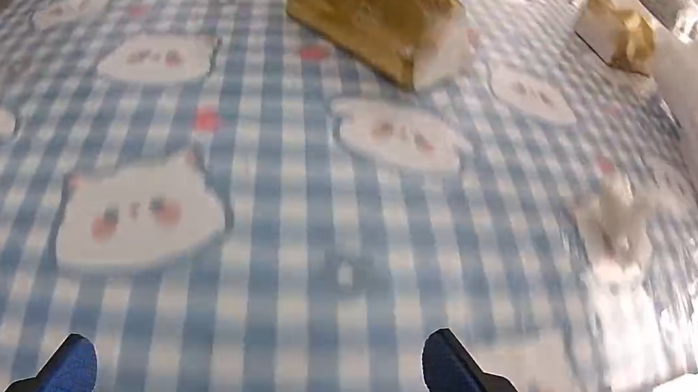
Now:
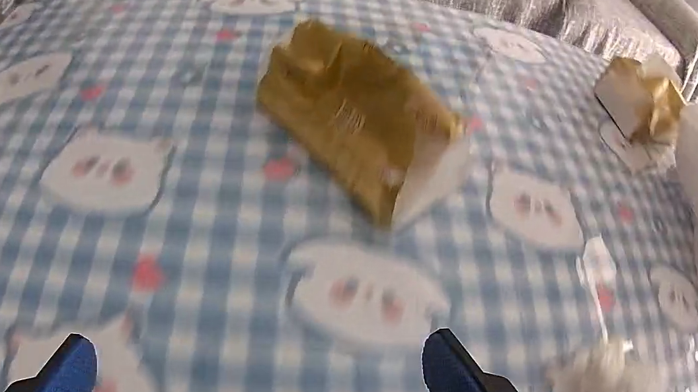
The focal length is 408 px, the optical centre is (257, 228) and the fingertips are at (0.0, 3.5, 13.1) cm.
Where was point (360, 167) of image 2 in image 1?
[380, 48]
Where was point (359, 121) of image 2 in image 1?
[376, 15]
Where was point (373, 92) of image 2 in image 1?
out of view
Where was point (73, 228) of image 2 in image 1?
[130, 99]
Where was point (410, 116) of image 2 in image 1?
[418, 2]
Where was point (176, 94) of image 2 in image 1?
[214, 10]
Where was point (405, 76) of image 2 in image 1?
out of view
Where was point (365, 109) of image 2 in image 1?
[380, 6]
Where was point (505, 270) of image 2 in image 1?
[514, 130]
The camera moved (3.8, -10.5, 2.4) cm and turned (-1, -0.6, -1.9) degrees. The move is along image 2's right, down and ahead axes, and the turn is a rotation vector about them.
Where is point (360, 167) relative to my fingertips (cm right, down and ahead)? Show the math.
In image 1: (380, 48)
Lens distortion: too large to triangulate
Depth ≈ 26.6 cm
Right of the camera ≈ 6.9 cm
Down from the camera ≈ -4.1 cm
From the fingertips = (right, down, depth) - fingertips = (6.9, -4.1, 26.6) - (0.0, 3.5, 13.1) = (6.9, -7.6, 13.5) cm
Between the fingers? no
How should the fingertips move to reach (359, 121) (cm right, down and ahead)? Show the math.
In image 1: (376, 15)
Lens distortion: too large to triangulate
Depth ≈ 27.0 cm
Right of the camera ≈ 7.1 cm
Down from the camera ≈ -7.5 cm
From the fingertips = (right, down, depth) - fingertips = (7.1, -7.5, 27.0) - (0.0, 3.5, 13.1) = (7.1, -11.0, 13.9) cm
Between the fingers? no
